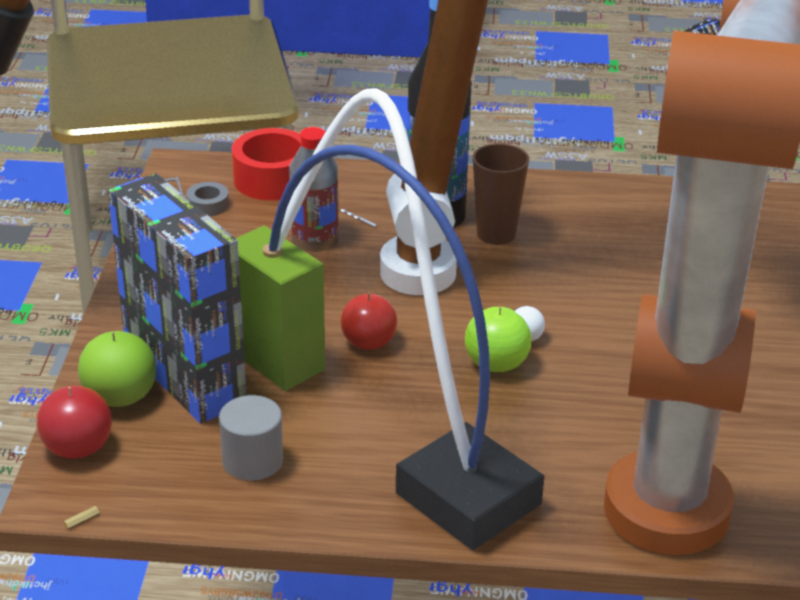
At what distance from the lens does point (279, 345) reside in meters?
1.641

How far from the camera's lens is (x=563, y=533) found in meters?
1.504

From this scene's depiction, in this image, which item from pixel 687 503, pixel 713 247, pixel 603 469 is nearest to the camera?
pixel 713 247

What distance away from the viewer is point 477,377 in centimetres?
169.8

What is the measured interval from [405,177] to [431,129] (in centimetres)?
33.7

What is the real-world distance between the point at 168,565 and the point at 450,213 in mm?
999

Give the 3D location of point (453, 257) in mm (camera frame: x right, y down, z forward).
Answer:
(63, -50, 1826)

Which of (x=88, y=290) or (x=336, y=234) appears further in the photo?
(x=88, y=290)

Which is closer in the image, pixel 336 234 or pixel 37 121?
pixel 336 234

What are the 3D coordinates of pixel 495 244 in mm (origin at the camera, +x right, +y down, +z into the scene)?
(117, -68, 1910)

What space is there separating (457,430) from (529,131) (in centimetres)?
224.8

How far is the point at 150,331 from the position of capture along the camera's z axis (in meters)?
1.649

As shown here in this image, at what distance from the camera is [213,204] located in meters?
1.944

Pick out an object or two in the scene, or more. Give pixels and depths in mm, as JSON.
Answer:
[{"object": "bottle", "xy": [319, 200], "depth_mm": 1850}]

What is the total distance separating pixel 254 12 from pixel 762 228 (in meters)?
1.420

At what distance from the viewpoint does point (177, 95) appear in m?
2.817

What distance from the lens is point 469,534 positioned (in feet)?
4.832

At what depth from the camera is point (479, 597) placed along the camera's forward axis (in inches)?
96.58
